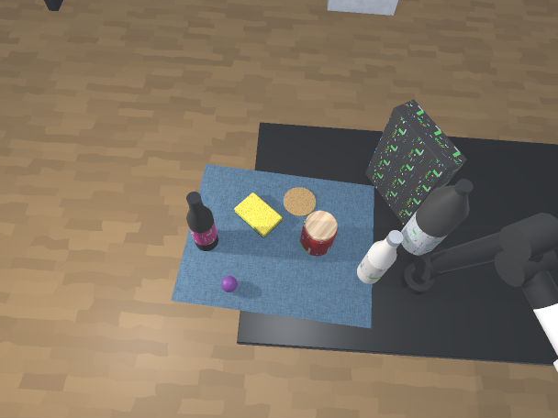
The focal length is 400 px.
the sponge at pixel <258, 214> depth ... 41 inches
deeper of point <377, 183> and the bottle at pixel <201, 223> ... point <377, 183>
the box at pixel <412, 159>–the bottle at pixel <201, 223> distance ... 20 inches
